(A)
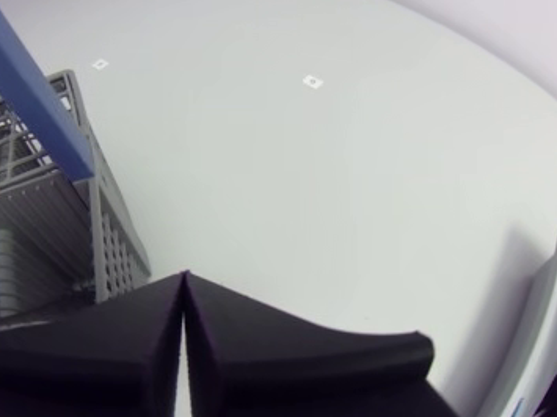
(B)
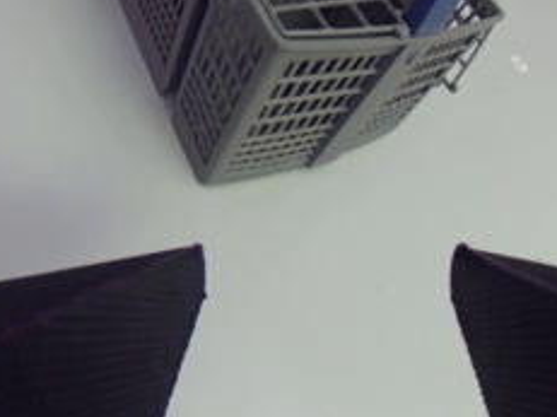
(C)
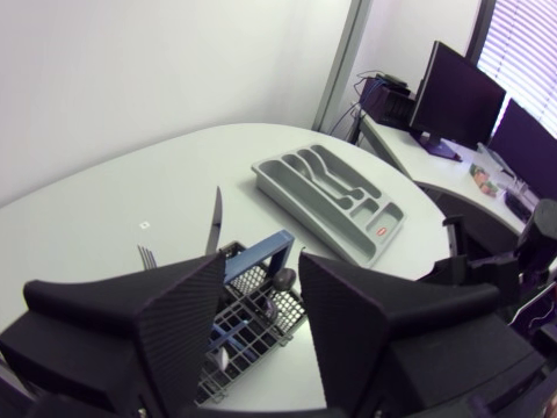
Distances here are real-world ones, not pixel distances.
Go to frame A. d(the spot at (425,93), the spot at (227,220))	25.8 centimeters
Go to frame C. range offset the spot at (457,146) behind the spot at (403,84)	27.4 centimeters
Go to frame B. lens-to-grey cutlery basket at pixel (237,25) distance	21.5 centimeters
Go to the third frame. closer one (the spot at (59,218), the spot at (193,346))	the spot at (193,346)
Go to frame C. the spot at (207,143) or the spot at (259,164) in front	the spot at (259,164)
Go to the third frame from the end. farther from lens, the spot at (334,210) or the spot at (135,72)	the spot at (135,72)
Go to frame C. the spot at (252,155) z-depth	76.1 centimeters
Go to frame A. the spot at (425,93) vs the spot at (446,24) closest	the spot at (425,93)
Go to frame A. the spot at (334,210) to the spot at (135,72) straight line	24.7 centimeters
